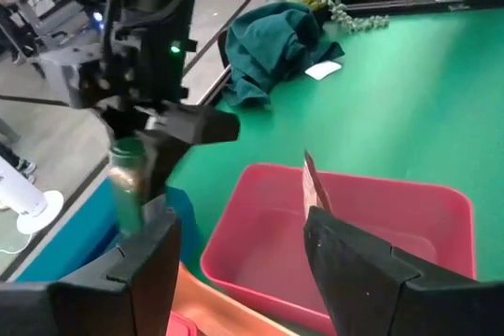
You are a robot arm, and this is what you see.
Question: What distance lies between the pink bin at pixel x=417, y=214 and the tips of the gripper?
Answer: 0.230 metres.

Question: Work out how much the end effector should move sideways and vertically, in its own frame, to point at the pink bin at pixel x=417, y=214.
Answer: Right: 0.169 metres / down: 0.070 metres.

